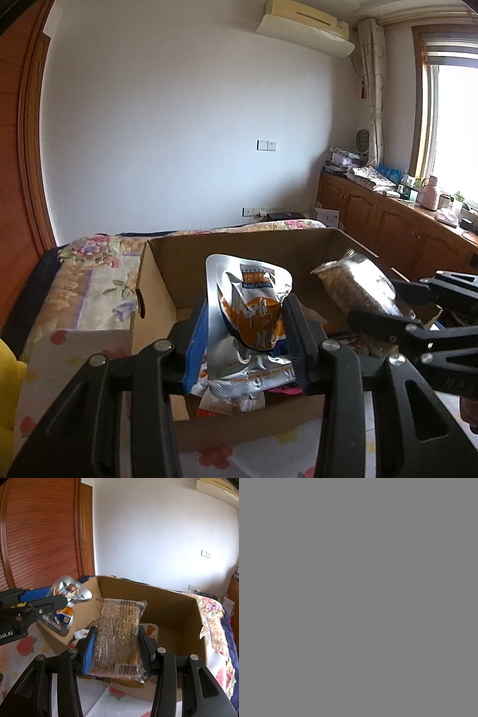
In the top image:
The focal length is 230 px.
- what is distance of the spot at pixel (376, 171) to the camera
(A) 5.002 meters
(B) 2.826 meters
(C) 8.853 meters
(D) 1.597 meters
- D
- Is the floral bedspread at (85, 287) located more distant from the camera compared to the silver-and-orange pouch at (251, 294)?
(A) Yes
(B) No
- A
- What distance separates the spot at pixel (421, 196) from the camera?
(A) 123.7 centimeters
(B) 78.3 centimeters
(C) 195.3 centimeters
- A
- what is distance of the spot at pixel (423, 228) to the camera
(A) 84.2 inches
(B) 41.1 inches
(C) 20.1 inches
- B
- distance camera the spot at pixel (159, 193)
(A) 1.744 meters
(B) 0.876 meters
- A
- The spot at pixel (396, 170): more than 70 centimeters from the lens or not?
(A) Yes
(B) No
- A
